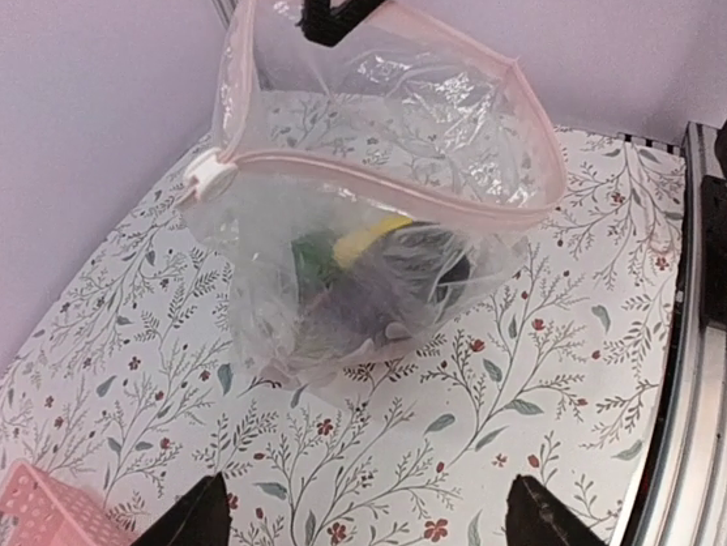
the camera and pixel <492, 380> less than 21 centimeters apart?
nope
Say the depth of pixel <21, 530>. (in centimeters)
about 28.9 centimeters
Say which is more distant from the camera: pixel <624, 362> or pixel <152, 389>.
pixel <152, 389>
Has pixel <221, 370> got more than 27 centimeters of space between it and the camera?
yep
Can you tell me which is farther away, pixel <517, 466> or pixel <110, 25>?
pixel <110, 25>
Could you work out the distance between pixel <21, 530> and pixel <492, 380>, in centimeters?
about 46.3 centimeters
